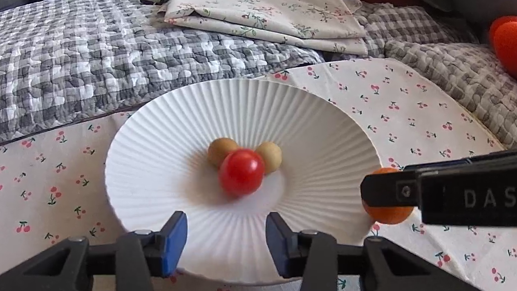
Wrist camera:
<question>Would the red tomato go between two walls 2 cm apart?
(A) No
(B) Yes</question>
<answer>A</answer>
<question>How far are the white ribbed plate near (159, 171) and the grey checked blanket near (34, 68) from each other?
(A) 22.4 cm
(B) 81.2 cm
(C) 11.7 cm
(D) 42.6 cm</question>
<answer>A</answer>
<question>Distance of the red tomato from the lens?
(A) 45.5 cm
(B) 92.4 cm
(C) 22.4 cm</question>
<answer>C</answer>
